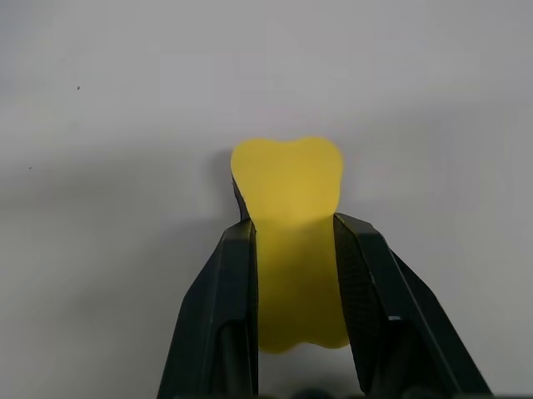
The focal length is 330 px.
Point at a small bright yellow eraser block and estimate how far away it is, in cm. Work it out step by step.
Position in the image: (291, 249)
Edges: (286, 140), (293, 346)
Apparent size = sqrt((293 - 286)^2 + (346 - 140)^2) = 206 px
Real size ≈ 6.2 cm
Distance = focal length * real size / apparent size = 330 * 6.2 / 206 = 9.9 cm
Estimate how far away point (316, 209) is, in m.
0.098
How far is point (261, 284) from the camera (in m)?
0.089
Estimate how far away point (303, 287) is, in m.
0.091
